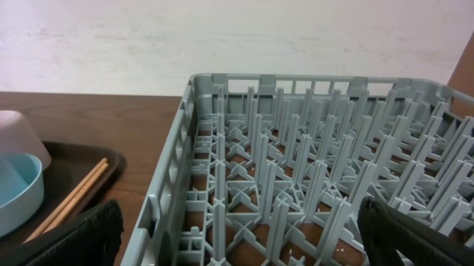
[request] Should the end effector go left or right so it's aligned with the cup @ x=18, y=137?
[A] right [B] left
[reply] [B] left
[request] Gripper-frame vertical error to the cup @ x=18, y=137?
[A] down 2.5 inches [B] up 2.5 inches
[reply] [A] down 2.5 inches
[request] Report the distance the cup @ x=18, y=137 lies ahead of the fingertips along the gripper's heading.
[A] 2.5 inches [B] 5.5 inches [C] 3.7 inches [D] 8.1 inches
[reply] [D] 8.1 inches
